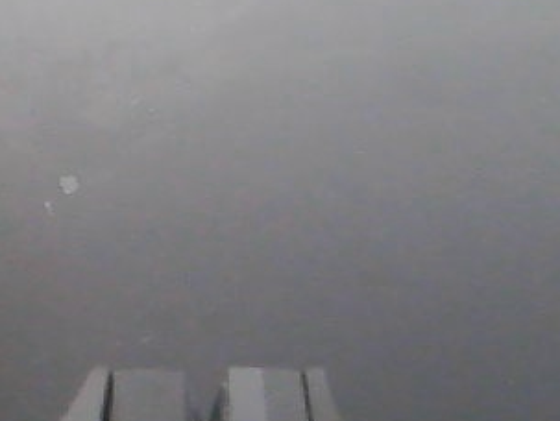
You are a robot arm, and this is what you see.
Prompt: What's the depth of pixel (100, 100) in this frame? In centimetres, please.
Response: 47.0 centimetres.

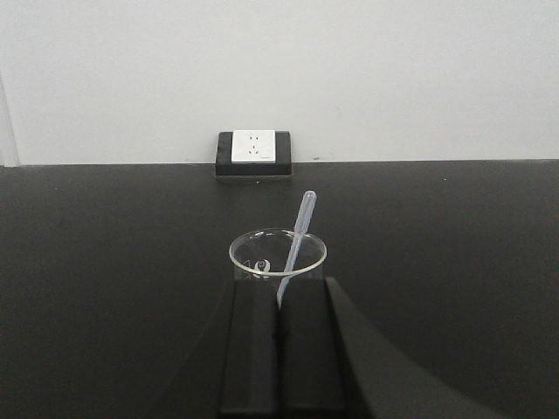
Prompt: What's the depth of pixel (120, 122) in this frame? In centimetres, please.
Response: 88.2 centimetres.

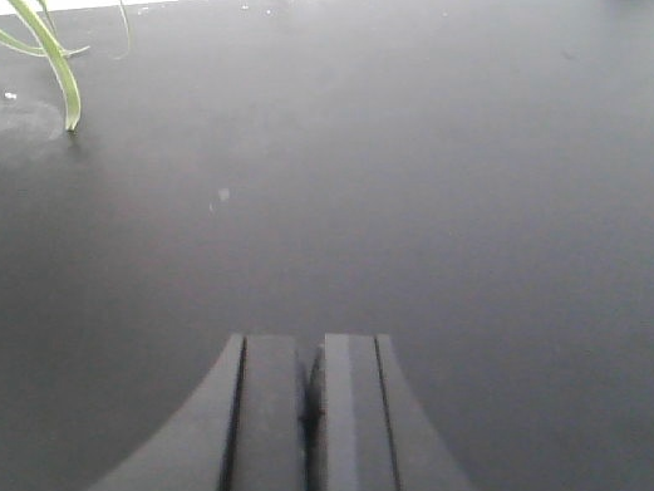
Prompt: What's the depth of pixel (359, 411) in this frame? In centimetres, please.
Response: 9.6 centimetres.

